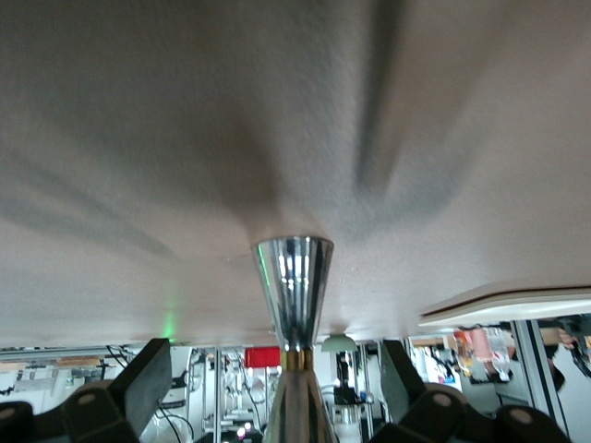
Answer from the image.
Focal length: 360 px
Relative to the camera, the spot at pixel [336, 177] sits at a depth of 108 mm.
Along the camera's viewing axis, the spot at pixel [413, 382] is 116 mm out.
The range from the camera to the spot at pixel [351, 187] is 113 mm.
